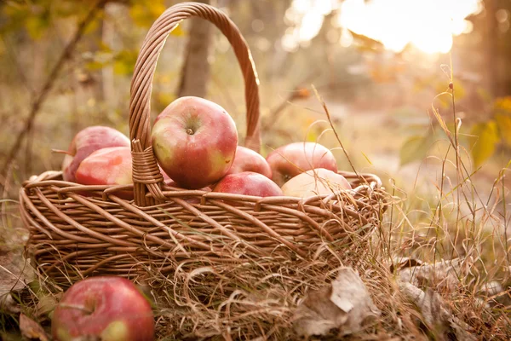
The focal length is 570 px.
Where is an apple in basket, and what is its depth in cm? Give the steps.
Location: (110, 169)
Edge pixels: (78, 167), (171, 180)
Span in pixels = √((171 − 78)² + (180 − 167)²) = 94 px
Physical span ≈ 8.5 cm
Depth = focal length × physical span / span in pixels = 570 × 8.5 / 94 = 51.5 cm
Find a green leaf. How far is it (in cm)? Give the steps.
Location: (484, 141)
Edge pixels: (478, 166), (490, 121)
Span in pixels = √((490 − 478)² + (166 − 121)²) = 47 px
Physical span ≈ 5.8 cm
Depth = focal length × physical span / span in pixels = 570 × 5.8 / 47 = 70.3 cm
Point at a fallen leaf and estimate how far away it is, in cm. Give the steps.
Location: (335, 308)
Edge pixels: (293, 327), (368, 293)
Span in pixels = √((368 − 293)² + (327 − 293)²) = 82 px
Physical span ≈ 5.9 cm
Depth = focal length × physical span / span in pixels = 570 × 5.9 / 82 = 41.0 cm
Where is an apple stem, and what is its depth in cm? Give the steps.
Location: (76, 308)
Edge pixels: (59, 304), (93, 311)
Span in pixels = √((93 − 59)² + (311 − 304)²) = 35 px
Physical span ≈ 2.5 cm
Depth = focal length × physical span / span in pixels = 570 × 2.5 / 35 = 40.7 cm
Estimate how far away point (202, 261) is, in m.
0.451
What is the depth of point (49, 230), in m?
0.496
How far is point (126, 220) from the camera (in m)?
0.469
